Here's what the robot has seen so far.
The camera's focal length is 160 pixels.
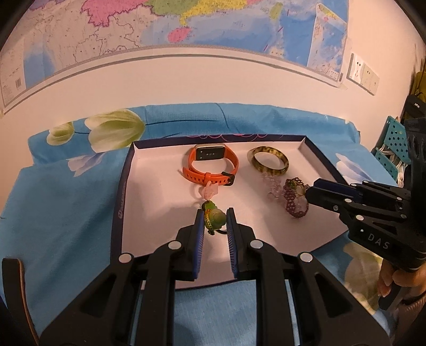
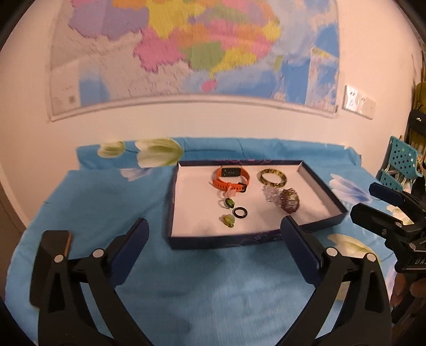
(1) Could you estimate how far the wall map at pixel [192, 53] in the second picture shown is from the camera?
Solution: It's 30.0 centimeters away.
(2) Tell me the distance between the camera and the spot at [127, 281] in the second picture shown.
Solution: 14.2 centimeters, roughly.
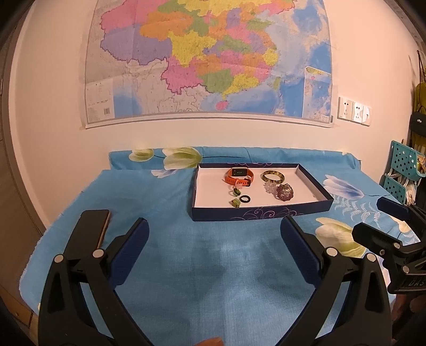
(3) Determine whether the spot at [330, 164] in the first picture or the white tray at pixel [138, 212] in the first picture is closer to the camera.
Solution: The white tray at pixel [138, 212] in the first picture is the nearer one.
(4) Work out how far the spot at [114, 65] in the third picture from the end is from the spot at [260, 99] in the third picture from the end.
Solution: Somewhere around 29.5 centimeters.
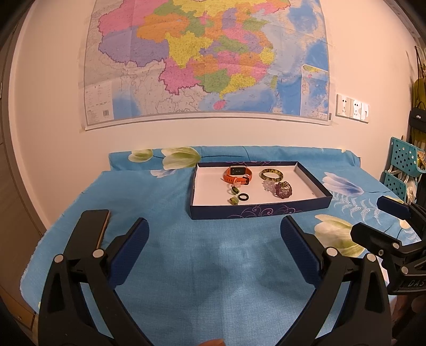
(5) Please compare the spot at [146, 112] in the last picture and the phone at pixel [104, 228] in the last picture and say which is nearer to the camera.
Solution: The phone at pixel [104, 228] in the last picture.
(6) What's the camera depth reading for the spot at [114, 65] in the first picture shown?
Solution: The camera is 19.7 centimeters from the spot at [114, 65] in the first picture shown.
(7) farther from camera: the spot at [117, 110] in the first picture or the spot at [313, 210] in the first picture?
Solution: The spot at [117, 110] in the first picture is further.
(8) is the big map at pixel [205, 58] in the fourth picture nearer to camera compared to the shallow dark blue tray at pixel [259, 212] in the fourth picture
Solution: no
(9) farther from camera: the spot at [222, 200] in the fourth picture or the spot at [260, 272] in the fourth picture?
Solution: Looks like the spot at [222, 200] in the fourth picture.
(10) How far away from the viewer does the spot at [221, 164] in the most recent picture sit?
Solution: Close to 44.2 centimeters.
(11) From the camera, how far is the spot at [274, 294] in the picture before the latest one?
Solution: Roughly 15.4 centimeters.
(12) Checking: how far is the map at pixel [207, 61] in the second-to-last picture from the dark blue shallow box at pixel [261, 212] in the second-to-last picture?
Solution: 42.7 centimeters
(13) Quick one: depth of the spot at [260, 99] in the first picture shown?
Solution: That's 31.4 centimeters.
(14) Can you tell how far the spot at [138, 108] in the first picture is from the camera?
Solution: The camera is 25.8 centimeters from the spot at [138, 108] in the first picture.
